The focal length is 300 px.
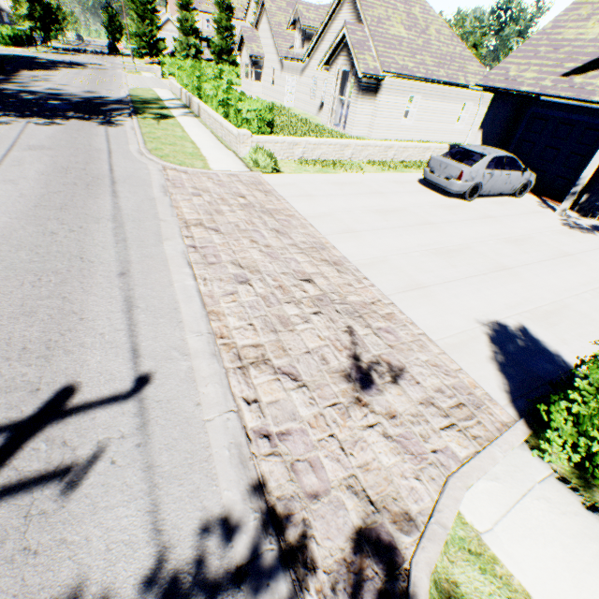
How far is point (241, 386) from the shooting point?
372cm

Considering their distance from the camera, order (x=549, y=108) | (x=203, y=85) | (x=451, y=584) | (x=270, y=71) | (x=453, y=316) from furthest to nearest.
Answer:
1. (x=270, y=71)
2. (x=203, y=85)
3. (x=549, y=108)
4. (x=453, y=316)
5. (x=451, y=584)

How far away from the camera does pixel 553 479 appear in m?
3.24

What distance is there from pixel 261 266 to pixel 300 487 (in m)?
3.89

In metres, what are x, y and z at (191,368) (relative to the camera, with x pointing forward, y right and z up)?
(3.84, -1.39, -0.88)

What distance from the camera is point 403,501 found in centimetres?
292

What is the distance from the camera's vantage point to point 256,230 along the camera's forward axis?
23.0 feet

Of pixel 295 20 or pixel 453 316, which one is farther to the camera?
pixel 295 20

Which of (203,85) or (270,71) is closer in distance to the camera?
(203,85)

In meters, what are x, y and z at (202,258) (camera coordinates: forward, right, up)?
(5.83, -1.89, 0.79)

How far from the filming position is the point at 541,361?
479 centimetres

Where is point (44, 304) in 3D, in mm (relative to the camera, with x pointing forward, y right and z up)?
(4414, -3759, -76)

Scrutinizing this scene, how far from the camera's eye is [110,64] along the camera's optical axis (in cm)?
3931

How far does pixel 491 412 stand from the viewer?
392 centimetres

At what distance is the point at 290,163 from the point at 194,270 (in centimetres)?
859

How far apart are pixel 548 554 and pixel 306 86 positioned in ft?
98.2

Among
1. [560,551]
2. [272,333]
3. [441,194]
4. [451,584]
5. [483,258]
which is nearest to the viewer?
[451,584]

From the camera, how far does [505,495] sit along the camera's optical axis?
9.98 ft

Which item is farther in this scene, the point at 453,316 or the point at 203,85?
the point at 203,85

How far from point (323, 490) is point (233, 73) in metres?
44.9

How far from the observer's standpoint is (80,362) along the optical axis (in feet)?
12.2

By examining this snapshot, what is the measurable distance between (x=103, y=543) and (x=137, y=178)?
902 centimetres

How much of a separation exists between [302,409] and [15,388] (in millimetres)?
3240
